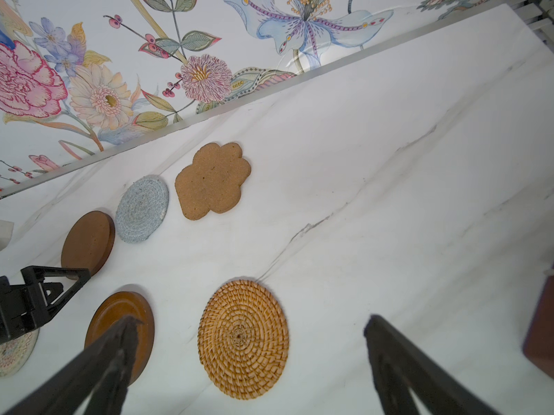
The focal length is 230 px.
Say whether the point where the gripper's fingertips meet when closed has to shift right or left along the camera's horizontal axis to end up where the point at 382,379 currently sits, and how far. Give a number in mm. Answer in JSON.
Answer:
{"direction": "right", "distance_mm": 49}

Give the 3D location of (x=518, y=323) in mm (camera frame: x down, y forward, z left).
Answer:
(87, 218, -194)

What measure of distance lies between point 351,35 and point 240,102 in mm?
196

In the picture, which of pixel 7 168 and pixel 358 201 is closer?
pixel 358 201

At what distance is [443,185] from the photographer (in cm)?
26.6

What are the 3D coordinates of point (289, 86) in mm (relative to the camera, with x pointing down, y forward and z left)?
(-187, 383, -18)

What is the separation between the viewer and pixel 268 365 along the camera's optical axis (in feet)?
0.807

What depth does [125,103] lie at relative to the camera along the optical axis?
0.392m

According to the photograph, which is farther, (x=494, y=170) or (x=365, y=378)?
(x=494, y=170)

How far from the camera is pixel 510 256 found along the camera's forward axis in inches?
9.17

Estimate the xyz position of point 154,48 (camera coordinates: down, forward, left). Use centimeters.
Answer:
(-22.6, 32.7, 18.6)

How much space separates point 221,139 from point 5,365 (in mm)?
479

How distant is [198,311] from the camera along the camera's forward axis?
28.3 centimetres

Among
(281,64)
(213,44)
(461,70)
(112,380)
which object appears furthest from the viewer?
(281,64)

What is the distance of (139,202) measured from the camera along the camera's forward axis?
1.180 feet

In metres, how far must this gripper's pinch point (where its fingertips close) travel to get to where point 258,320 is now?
0.179

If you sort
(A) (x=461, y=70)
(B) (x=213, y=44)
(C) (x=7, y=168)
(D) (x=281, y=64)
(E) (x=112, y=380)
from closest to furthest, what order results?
(E) (x=112, y=380) → (A) (x=461, y=70) → (B) (x=213, y=44) → (D) (x=281, y=64) → (C) (x=7, y=168)

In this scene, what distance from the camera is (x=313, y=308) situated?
255 millimetres

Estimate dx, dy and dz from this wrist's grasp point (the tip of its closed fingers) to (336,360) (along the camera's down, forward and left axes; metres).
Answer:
(0.089, 0.140, -0.066)

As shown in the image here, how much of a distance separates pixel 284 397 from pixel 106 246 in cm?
31.8

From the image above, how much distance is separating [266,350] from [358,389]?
0.289 ft

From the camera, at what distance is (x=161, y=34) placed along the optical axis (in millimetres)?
313

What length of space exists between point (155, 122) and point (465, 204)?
49.2cm

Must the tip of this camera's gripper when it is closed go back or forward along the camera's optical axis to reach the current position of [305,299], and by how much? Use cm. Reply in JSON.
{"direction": "forward", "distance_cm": 16.4}

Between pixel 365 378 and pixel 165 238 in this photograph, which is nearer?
pixel 365 378

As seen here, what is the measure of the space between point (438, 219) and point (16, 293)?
1.508ft

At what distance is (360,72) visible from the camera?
340mm
